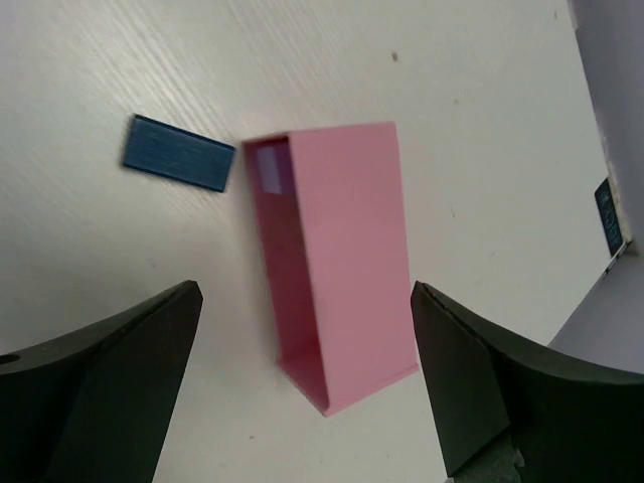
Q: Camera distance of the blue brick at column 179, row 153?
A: 9.1 inches
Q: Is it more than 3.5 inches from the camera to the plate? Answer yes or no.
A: plate not found
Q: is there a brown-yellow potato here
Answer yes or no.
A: no
